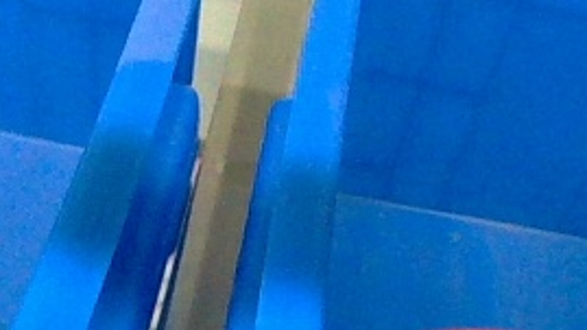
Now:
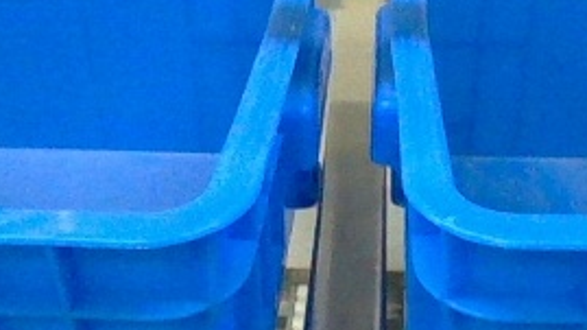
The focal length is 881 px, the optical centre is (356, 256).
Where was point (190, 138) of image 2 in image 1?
[23, 119]
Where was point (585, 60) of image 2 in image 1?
[555, 125]
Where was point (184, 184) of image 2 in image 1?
[2, 188]
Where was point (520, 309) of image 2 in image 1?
out of view
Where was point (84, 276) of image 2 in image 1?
out of view
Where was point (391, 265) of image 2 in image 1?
out of view
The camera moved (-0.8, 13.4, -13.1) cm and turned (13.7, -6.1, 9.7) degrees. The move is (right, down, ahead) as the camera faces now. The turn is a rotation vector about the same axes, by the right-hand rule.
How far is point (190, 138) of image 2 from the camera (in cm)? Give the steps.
Match in image 1: (23, 119)
Lens distortion: small
With the camera's turn undone = (23, 119) rotated by (-13.7, 6.1, -9.7) degrees = (127, 379)
Parallax in y = 379 − 138 = 241 px
Pixels from centre = 379 − 256 = 123 px
Depth = (focal length × move down − pixels from centre × move ahead) / parallax = (881 × 13.4 − 123 × (-13.1)) / 241 = (11805.4 − (-1611.3)) / 241 = 13416.7 / 241 = 55.7 cm
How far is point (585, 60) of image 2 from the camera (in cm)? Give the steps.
Match in image 1: (555, 125)
Lens distortion: small
With the camera's turn undone = (555, 125) rotated by (-13.7, 6.1, -9.7) degrees = (646, 295)
Parallax in y = 295 − 60 = 235 px
Pixels from centre = 295 − 256 = 39 px
Depth = (focal length × move down − pixels from centre × move ahead) / parallax = (881 × 13.4 − 39 × (-13.1)) / 235 = (11805.4 − (-510.9)) / 235 = 12316.3 / 235 = 52.4 cm
